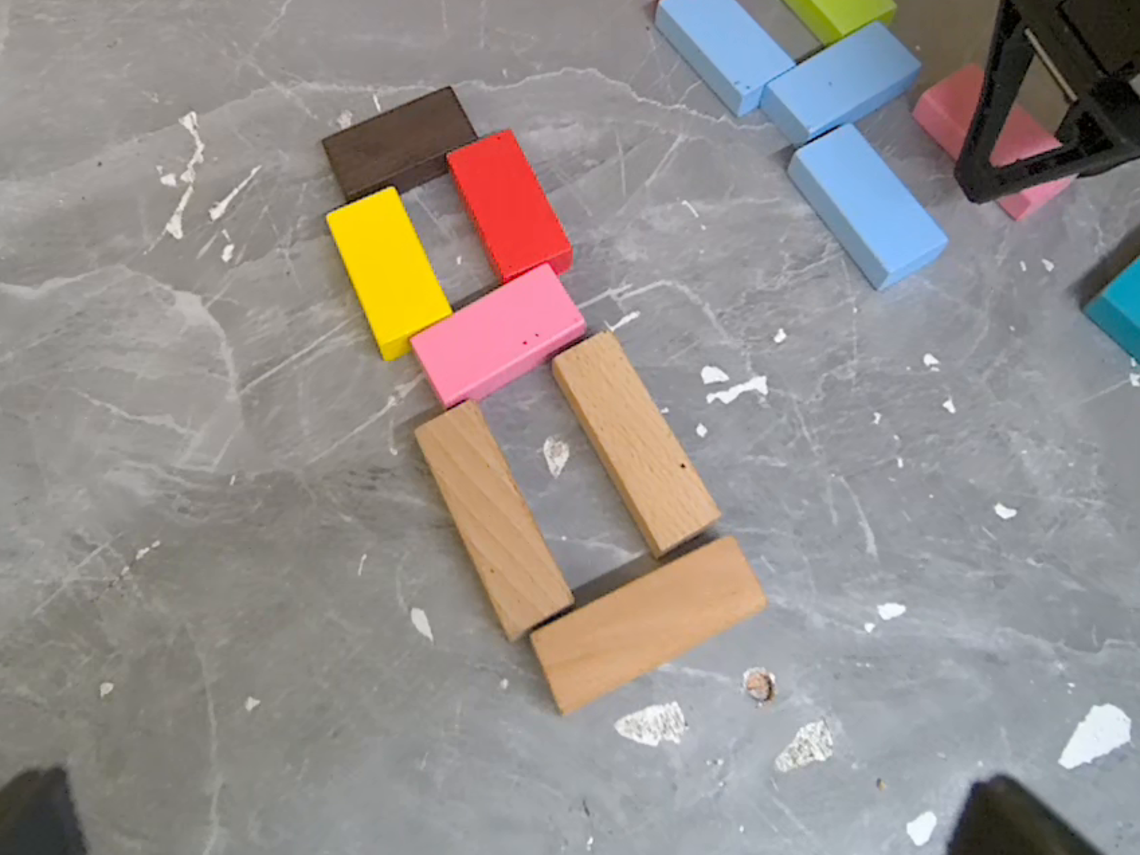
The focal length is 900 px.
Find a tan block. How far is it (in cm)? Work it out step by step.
Location: (637, 462)
Opposite edges: (576, 345), (690, 538)
Size in the image = √((690 - 576)² + (538 - 345)²) = 224 px
Real size ≈ 7.4 cm
Depth = focal length × real size / size in the image = 900 × 7.4 / 224 = 29.7 cm
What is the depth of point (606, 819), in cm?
27.7
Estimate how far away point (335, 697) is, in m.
0.295
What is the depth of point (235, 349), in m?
0.350
